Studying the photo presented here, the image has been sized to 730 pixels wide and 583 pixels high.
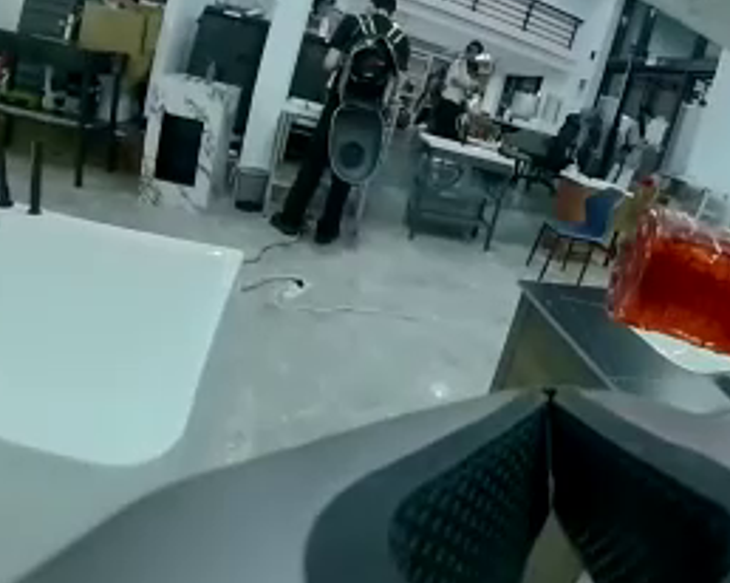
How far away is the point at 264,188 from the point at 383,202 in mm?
1039

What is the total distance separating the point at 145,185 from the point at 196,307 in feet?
7.097

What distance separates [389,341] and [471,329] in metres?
0.461

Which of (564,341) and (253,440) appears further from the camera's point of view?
(253,440)

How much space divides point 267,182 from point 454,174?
1.389 metres

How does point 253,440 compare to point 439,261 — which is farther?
point 439,261

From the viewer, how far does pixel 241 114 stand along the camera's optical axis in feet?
10.675

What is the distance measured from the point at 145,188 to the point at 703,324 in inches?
121.57

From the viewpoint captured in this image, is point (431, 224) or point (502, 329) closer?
point (502, 329)

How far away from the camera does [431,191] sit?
327.7 cm

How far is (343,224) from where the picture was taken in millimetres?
3225

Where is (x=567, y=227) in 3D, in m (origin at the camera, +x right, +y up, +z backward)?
(1.459, 0.433, -2.898)

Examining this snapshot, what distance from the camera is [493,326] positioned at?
2251mm

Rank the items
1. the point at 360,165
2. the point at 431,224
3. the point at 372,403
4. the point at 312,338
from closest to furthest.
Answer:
the point at 372,403 → the point at 312,338 → the point at 360,165 → the point at 431,224

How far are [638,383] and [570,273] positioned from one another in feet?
9.260

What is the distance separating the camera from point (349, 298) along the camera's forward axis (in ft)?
7.540

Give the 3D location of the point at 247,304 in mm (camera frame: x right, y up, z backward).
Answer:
(-526, -63, -2075)

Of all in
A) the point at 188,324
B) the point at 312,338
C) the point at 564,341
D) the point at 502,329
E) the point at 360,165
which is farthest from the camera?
the point at 360,165

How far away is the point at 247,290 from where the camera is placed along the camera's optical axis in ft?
7.149

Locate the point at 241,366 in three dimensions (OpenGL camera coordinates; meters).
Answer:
(-0.450, -0.275, -1.695)

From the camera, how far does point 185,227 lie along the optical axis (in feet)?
8.621

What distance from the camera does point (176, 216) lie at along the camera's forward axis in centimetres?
273.3

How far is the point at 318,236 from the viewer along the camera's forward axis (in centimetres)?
286.5
